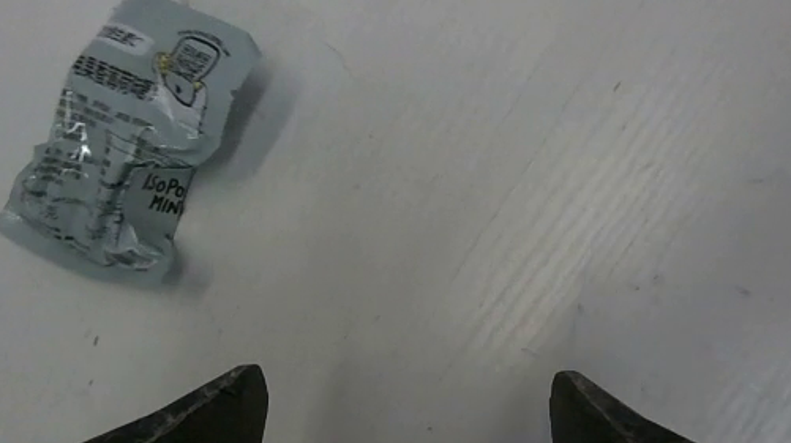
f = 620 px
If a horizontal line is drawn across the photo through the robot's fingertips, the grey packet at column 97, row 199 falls above it.
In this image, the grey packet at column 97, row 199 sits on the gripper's left.
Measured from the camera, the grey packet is 197 mm away.
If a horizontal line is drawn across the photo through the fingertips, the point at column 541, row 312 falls above it.
